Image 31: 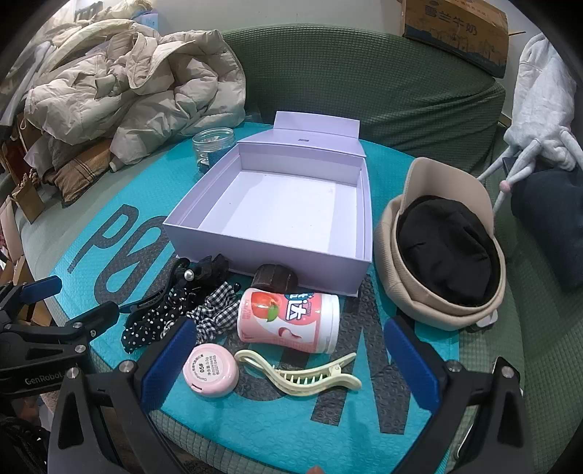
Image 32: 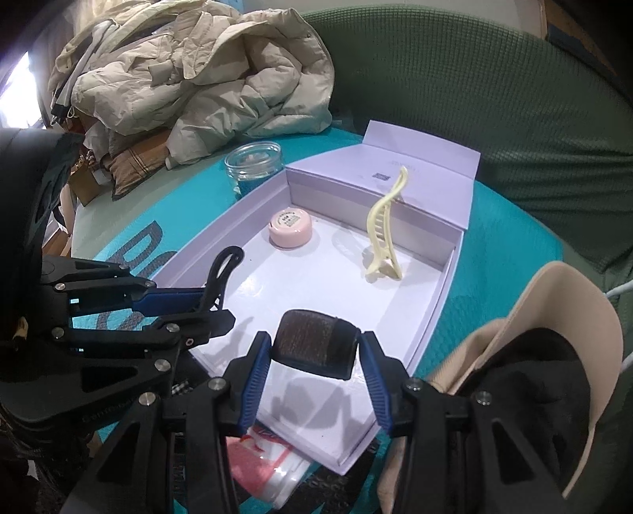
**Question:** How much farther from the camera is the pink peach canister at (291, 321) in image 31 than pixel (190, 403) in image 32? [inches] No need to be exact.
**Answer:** 4 inches

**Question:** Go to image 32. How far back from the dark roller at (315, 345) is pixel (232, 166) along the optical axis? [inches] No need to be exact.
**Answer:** 7 inches

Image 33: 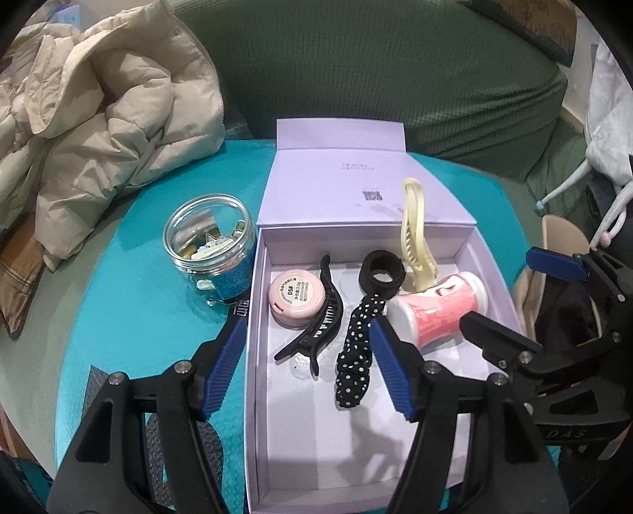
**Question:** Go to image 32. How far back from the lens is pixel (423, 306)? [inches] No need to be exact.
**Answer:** 9 inches

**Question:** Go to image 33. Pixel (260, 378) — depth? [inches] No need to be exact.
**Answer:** 6 inches

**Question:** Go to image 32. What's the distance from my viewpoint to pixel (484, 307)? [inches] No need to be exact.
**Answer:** 8 inches

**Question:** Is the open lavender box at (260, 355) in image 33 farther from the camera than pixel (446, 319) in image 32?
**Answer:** no

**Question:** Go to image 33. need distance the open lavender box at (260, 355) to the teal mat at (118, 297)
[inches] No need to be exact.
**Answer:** 7 inches

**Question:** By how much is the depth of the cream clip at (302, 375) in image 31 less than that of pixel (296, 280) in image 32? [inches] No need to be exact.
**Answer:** 3 inches

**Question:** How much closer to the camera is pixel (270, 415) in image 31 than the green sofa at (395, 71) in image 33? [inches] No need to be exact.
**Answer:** 5 inches

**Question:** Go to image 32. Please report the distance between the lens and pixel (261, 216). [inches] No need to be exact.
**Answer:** 12 inches

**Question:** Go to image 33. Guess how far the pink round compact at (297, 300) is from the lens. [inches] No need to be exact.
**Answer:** 8 inches

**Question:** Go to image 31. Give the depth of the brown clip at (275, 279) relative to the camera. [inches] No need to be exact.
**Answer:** 8 inches

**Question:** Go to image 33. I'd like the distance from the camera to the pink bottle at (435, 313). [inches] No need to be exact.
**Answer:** 6 inches

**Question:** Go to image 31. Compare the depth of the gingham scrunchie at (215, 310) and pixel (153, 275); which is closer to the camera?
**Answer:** the gingham scrunchie at (215, 310)

